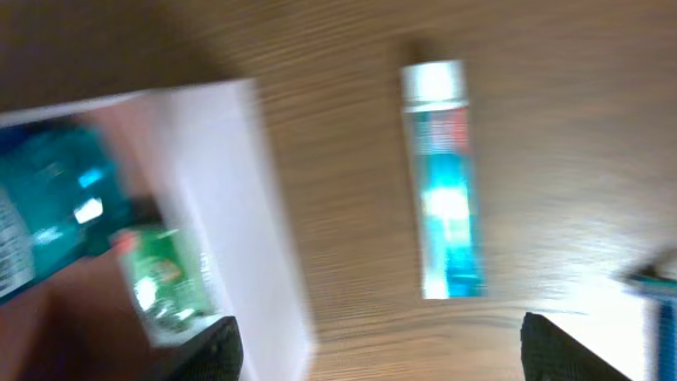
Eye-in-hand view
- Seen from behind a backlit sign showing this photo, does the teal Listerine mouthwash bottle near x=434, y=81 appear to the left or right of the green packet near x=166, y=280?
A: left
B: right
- A: left
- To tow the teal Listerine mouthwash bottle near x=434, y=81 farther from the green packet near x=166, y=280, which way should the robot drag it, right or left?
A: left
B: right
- B: right
